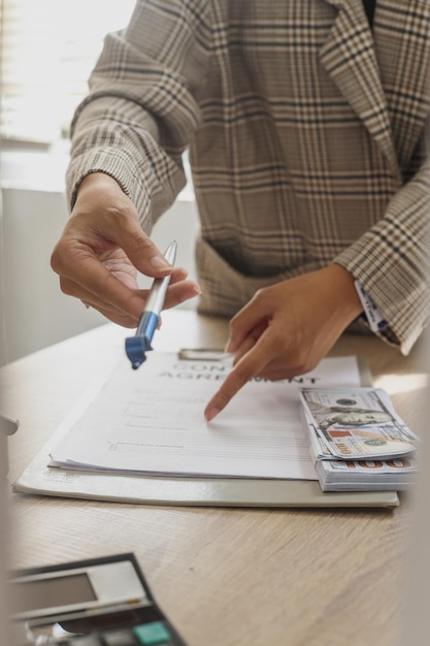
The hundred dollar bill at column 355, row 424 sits 80.0cm from the camera.
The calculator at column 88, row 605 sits 53.9cm from the camera.
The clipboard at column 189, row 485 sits 72.9cm from the camera.
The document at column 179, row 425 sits 82.3cm from the camera.
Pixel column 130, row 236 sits 73.2cm from the camera.
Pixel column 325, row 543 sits 66.4cm from the camera.
